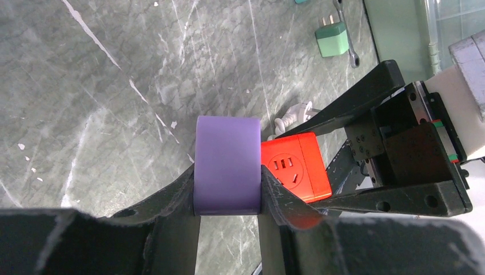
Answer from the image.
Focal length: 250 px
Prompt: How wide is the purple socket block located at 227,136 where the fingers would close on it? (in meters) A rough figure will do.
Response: 0.03 m

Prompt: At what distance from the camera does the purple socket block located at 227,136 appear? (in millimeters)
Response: 118 mm

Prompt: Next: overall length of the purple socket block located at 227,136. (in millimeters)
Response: 46 mm

